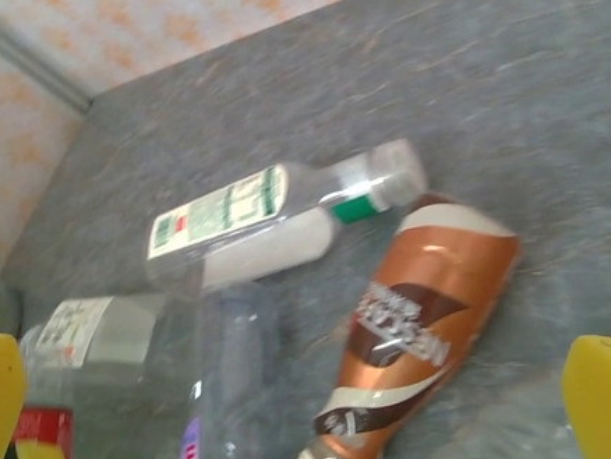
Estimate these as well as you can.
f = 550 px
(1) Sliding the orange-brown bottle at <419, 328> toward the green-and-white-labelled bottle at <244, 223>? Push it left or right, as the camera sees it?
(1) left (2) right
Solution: 1
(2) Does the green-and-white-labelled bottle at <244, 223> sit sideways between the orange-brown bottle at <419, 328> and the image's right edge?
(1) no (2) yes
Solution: 1
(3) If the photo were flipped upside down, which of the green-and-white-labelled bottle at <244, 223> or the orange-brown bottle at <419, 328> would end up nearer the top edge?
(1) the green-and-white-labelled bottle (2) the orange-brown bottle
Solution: 2
